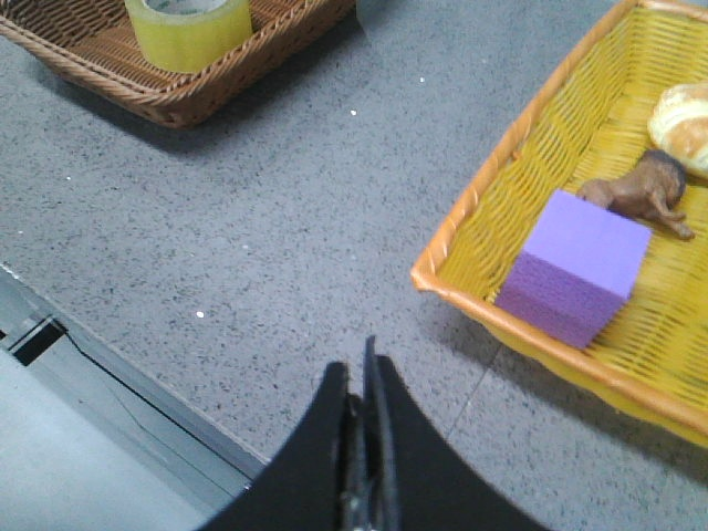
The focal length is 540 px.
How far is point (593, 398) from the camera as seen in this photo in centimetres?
32.8

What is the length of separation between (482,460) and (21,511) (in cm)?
93.4

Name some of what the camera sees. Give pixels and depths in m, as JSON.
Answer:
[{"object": "yellow basket", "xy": [519, 325], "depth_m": 0.284}, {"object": "purple block", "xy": [575, 267], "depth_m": 0.299}, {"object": "roll", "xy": [684, 112], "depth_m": 0.417}, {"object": "brown toy animal", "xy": [641, 194], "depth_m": 0.388}]

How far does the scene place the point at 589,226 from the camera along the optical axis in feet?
1.04

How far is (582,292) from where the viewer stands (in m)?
0.30

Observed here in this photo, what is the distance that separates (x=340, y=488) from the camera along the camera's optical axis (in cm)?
7.2

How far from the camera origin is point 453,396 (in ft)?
1.08

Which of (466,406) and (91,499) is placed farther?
(91,499)

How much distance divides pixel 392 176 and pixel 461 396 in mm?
193

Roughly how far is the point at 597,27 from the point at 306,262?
30.7 centimetres

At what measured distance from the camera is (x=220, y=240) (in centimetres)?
40.4

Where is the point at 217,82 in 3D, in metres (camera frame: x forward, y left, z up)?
(0.432, 0.105, 0.134)

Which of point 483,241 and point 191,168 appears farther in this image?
point 191,168

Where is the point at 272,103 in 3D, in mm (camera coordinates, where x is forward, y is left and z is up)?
(503, 72, 138)

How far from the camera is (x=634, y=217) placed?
40.4cm

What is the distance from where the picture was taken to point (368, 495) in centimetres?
10.2

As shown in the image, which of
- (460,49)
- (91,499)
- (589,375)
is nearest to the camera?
(589,375)

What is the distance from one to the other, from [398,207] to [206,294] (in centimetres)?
16.0
